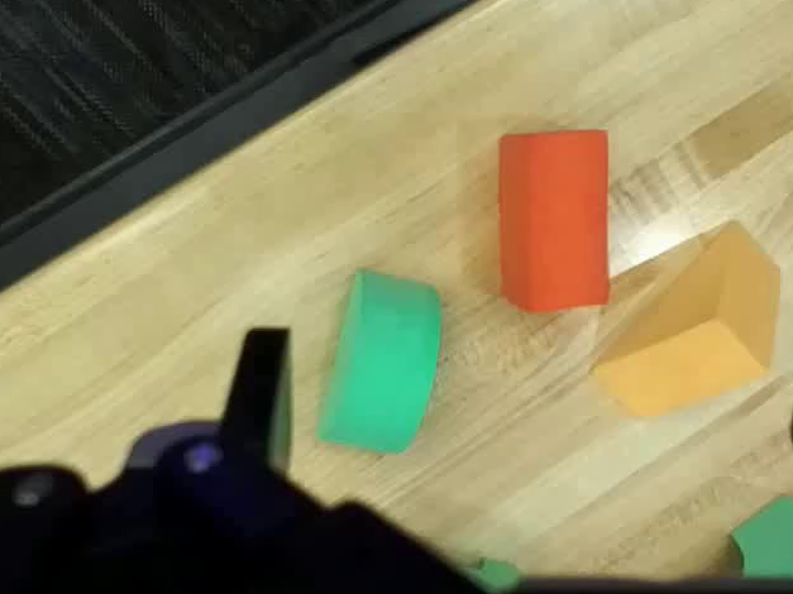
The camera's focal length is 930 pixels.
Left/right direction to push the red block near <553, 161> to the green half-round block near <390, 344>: left.
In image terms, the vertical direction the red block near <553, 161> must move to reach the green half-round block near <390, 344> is down.
